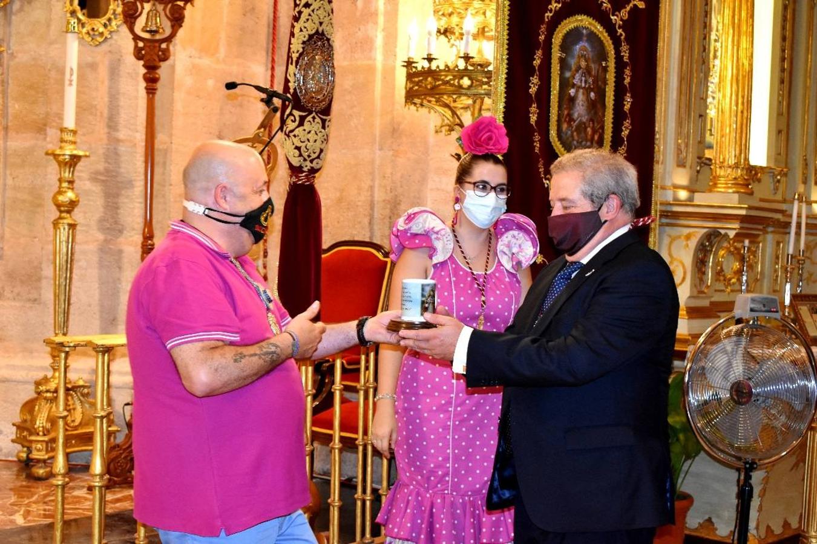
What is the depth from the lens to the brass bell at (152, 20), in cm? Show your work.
Edges: (152, 2), (152, 35)
Physical span parallel to the image plane ≈ 17.0 cm
Apparent span = 35 - 2 = 33 px
Focal length ≈ 1070 px
Distance from the camera = focal length * physical span / apparent span = 1070 * 17.0 / 33 = 551.2 cm
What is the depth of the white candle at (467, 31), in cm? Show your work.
Edges: (468, 12), (467, 55)
Physical span parallel to the image plane ≈ 22.9 cm
Apparent span = sqrt((468 - 467)^2 + (55 - 12)^2) = 43 px
Distance from the camera = focal length * physical span / apparent span = 1070 * 22.9 / 43 = 569.8 cm
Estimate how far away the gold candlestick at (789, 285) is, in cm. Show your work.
Edges: (790, 246), (786, 317)
Physical span parallel to the image plane ≈ 31.8 cm
Apparent span = sqrt((790 - 786)^2 + (317 - 246)^2) = 71 px
Distance from the camera = focal length * physical span / apparent span = 1070 * 31.8 / 71 = 479.2 cm
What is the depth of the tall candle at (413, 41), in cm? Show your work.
Edges: (413, 20), (412, 58)
Physical span parallel to the image plane ≈ 20.8 cm
Apparent span = sqrt((413 - 412)^2 + (58 - 20)^2) = 38 px
Distance from the camera = focal length * physical span / apparent span = 1070 * 20.8 / 38 = 585.7 cm
